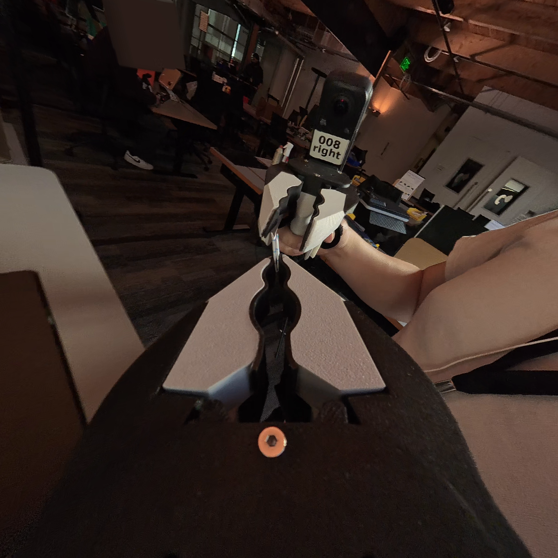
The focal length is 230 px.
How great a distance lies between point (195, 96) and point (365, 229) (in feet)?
11.741

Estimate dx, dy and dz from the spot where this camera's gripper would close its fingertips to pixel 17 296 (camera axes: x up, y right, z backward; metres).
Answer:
(-0.033, -0.279, -0.098)

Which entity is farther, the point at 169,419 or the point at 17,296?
the point at 17,296

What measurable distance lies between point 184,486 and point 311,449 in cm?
2.5

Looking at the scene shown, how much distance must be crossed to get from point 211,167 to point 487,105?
590.6 cm

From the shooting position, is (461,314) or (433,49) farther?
(433,49)

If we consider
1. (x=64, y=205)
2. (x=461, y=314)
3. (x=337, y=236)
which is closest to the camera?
(x=461, y=314)

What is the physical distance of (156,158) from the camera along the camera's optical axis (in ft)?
9.948

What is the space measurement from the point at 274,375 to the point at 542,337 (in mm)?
1400

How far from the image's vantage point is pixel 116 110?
223.3cm

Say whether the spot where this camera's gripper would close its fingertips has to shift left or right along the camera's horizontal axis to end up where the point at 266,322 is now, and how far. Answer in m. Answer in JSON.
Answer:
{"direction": "left", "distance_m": 0.096}

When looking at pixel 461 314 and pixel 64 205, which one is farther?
pixel 64 205

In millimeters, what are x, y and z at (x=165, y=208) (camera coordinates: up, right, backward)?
(697, -1118, -2306)

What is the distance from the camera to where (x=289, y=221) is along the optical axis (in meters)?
0.267

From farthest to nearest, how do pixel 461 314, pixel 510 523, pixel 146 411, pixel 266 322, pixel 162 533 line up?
pixel 266 322 > pixel 461 314 > pixel 510 523 > pixel 146 411 > pixel 162 533

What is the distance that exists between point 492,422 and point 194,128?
355.6 centimetres

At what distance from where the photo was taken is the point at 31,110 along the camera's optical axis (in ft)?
4.044

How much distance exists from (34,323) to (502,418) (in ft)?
1.449

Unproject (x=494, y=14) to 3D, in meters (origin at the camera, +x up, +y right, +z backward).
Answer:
(3.787, 3.080, -3.351)

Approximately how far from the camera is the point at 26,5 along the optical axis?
363.9 centimetres

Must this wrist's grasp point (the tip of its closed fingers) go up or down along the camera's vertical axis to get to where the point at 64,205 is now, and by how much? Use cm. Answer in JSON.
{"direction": "up", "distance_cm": 10.4}

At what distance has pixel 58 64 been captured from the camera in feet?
12.516

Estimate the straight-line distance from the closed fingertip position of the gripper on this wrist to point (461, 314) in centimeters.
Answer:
21.8

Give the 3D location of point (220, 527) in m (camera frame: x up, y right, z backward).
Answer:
(-0.042, -0.010, -0.040)

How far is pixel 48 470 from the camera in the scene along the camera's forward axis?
0.570 ft

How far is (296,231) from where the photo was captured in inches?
10.60

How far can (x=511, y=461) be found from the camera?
176 millimetres
